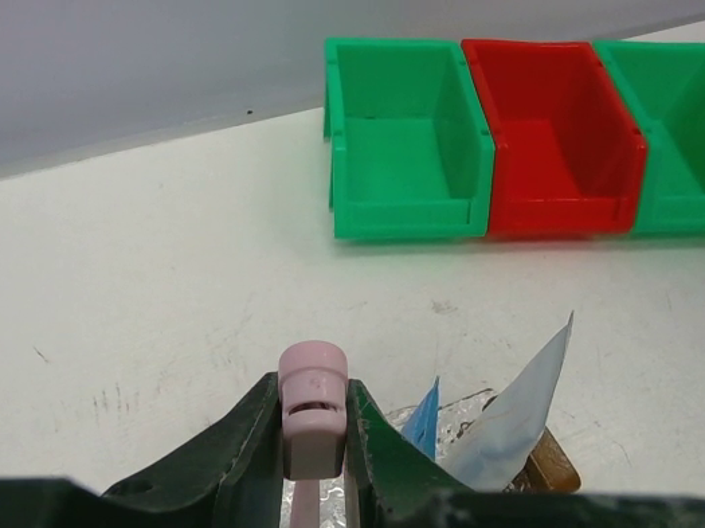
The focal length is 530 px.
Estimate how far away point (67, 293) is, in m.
0.40
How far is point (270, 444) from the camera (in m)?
0.09
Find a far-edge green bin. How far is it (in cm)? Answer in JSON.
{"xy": [412, 151], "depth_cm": 49.5}
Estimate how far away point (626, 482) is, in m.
0.34
